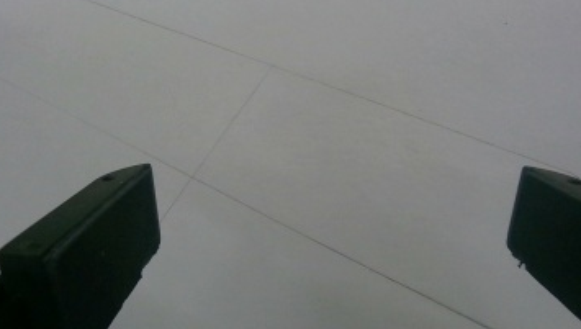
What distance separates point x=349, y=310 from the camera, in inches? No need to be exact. From the lens, point x=349, y=310 is about 7 inches away.
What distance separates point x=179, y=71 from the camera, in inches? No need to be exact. From the lens, point x=179, y=71 is about 10 inches away.
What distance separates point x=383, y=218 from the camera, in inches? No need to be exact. From the lens, point x=383, y=218 is about 7 inches away.
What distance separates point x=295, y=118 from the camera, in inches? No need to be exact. From the lens, point x=295, y=118 is about 9 inches away.
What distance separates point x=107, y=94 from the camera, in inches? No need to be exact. From the lens, point x=107, y=94 is about 10 inches away.
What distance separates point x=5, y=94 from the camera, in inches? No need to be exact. From the lens, point x=5, y=94 is about 10 inches away.
